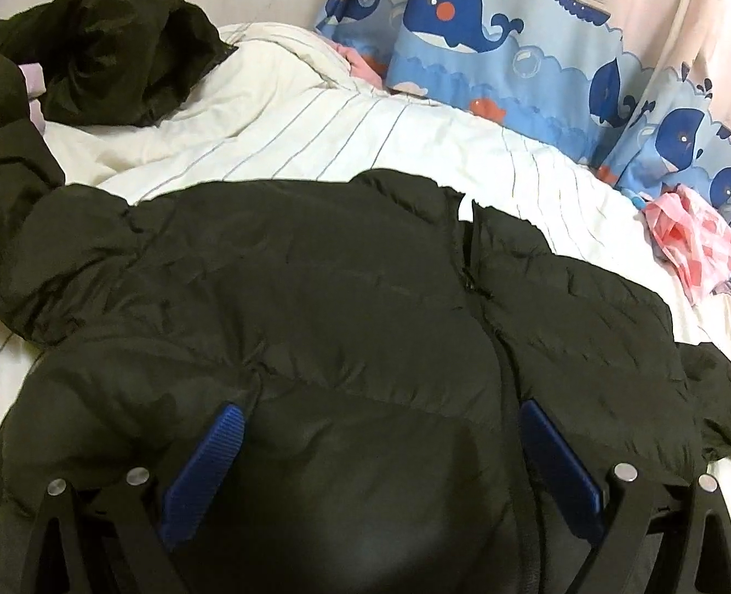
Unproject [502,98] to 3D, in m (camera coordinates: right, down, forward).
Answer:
(0.346, -0.518, 0.709)

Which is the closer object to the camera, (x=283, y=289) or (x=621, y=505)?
(x=621, y=505)

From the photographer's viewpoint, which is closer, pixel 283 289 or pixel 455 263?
pixel 283 289

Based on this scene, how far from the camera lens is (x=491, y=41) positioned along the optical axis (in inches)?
24.26

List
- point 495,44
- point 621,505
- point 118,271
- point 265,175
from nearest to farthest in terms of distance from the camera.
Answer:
point 621,505
point 118,271
point 265,175
point 495,44

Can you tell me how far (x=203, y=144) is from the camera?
1.343 feet

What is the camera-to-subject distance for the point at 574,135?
2.423ft

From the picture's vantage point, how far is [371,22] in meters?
0.676

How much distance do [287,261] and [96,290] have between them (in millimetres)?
128

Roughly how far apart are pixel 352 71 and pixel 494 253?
2.115ft

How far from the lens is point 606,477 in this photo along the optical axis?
0.058 metres

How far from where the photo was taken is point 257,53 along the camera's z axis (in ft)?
1.640

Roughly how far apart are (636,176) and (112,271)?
41.36 inches

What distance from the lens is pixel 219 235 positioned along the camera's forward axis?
222mm

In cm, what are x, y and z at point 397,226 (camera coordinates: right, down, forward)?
(2.7, -6.2, 28.8)

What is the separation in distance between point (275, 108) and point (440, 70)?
17.62 inches

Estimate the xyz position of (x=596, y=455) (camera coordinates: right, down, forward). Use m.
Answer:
(0.062, 0.043, 0.067)

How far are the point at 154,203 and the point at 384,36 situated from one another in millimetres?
782

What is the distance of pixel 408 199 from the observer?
331 millimetres

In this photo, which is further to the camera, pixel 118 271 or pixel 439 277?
pixel 439 277

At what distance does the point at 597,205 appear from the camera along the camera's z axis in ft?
1.848

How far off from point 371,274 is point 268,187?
126 millimetres

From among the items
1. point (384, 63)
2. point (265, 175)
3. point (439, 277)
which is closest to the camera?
point (439, 277)
